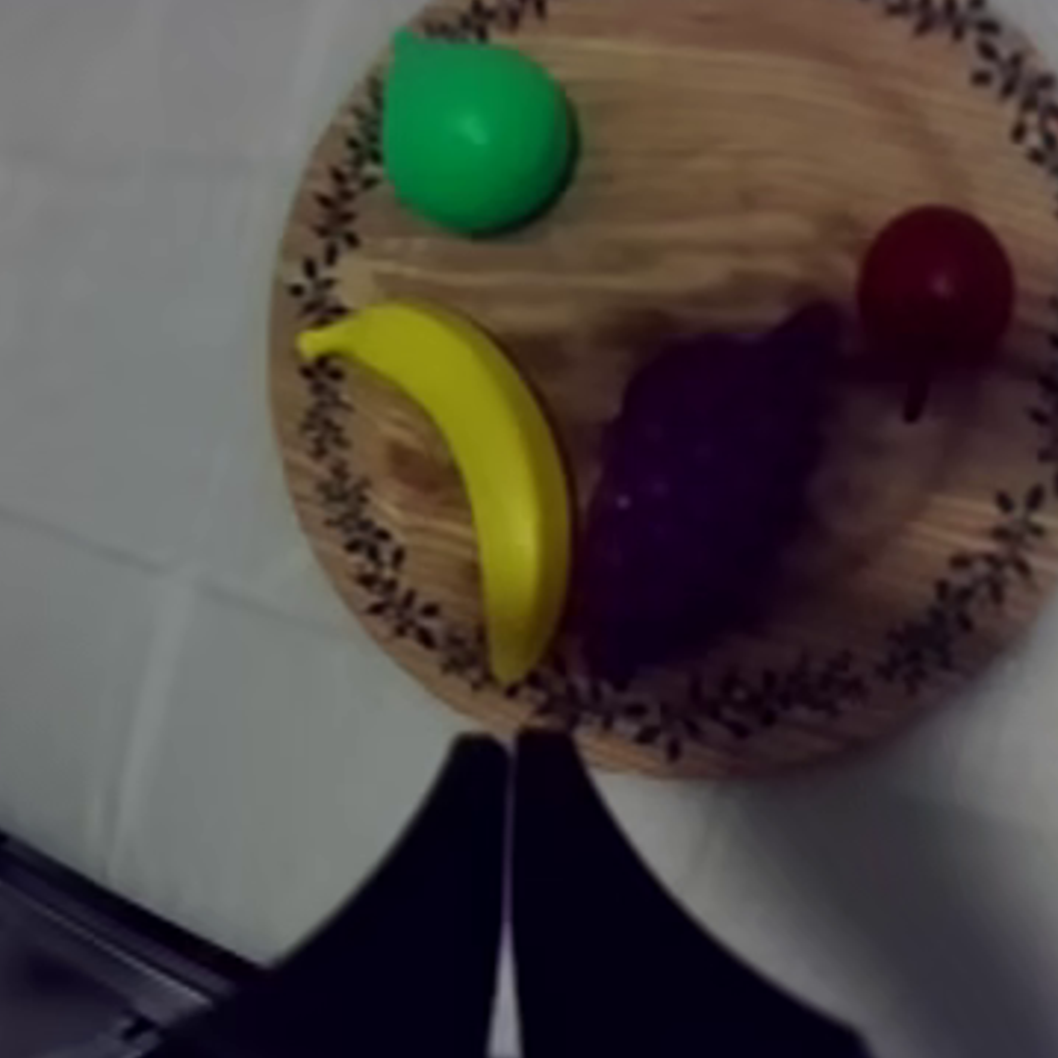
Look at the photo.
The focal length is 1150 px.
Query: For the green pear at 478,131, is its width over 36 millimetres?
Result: yes
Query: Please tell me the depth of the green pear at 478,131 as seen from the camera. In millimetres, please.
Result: about 351 millimetres
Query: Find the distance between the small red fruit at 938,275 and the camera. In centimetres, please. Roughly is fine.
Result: about 31 centimetres
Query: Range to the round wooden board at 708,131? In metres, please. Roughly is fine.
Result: about 0.38 metres
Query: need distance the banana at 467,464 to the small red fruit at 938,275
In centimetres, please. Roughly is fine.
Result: about 16 centimetres
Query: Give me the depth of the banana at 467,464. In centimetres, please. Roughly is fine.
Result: about 37 centimetres
